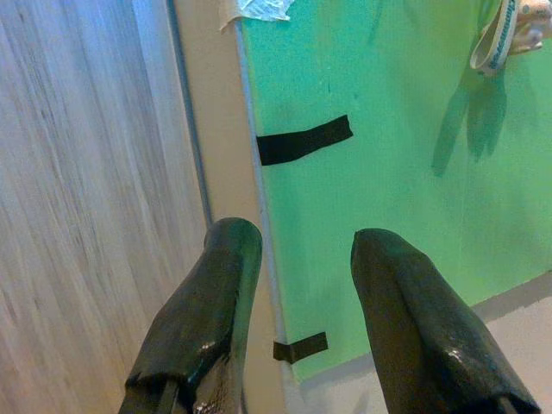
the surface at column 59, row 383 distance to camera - 32 centimetres
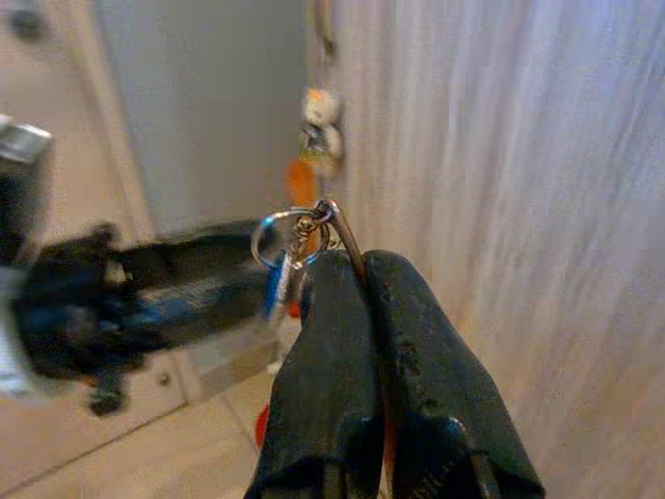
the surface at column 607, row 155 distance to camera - 24 centimetres
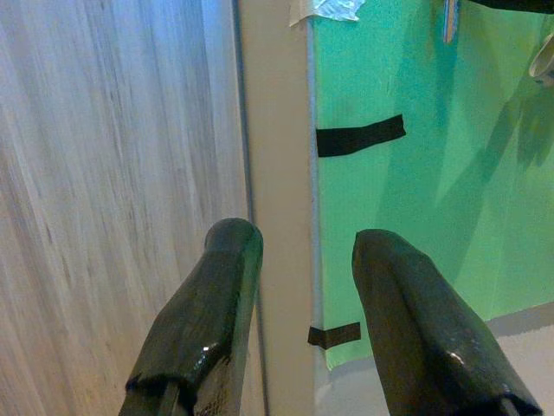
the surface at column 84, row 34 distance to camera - 27 centimetres
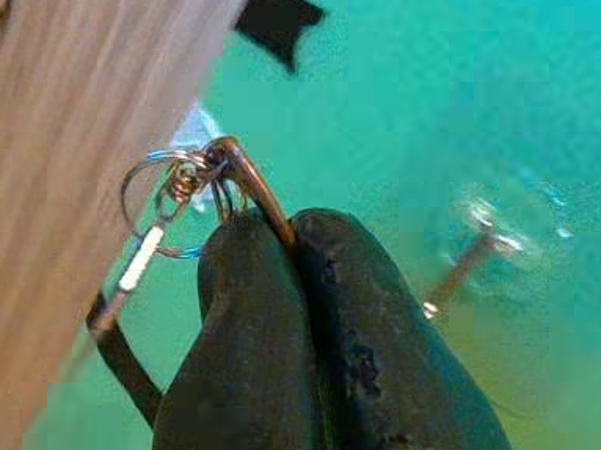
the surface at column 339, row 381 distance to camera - 7 centimetres
